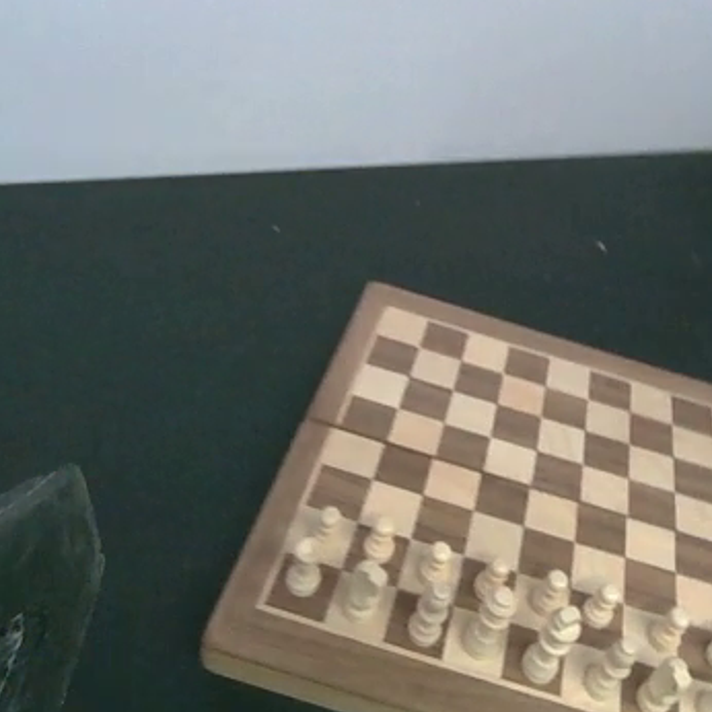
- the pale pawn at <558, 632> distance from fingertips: 31.3 centimetres
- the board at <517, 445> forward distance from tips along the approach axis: 33.2 centimetres
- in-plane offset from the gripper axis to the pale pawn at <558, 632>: 4.0 centimetres to the right, 24.9 centimetres down
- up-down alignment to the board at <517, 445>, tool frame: 26.0 centimetres down
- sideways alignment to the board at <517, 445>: 2.8 centimetres to the right
